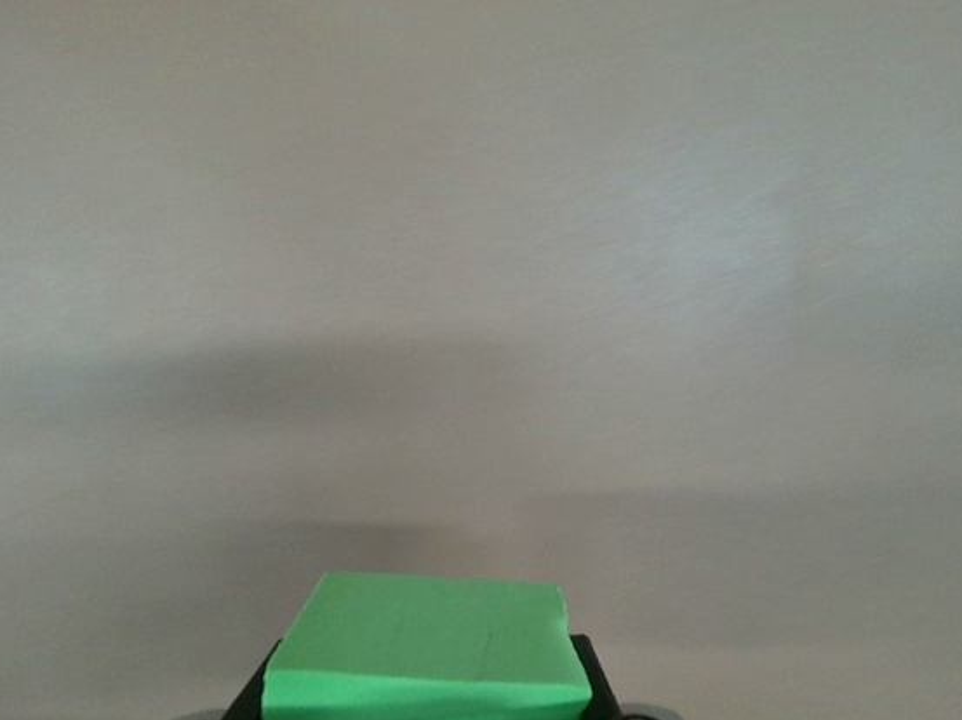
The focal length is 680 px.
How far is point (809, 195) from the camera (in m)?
0.244
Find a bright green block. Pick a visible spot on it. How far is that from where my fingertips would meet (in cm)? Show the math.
Where the fingertips would meet: at (433, 665), depth: about 16.4 cm
Bright green block: at (425, 696), depth: about 11.5 cm
Ahead = object depth - fingertip depth = 11.5 - 16.4 = -4.9 cm
Right of the fingertips: about 0.2 cm
Down from the fingertips: about -1.2 cm
Distance = sqrt(ahead^2 + right^2 + down^2) = sqrt((-4.9)^2 + 0.2^2 + (-1.2)^2) = 5.0 cm
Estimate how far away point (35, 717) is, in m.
0.283
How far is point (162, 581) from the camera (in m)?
0.273
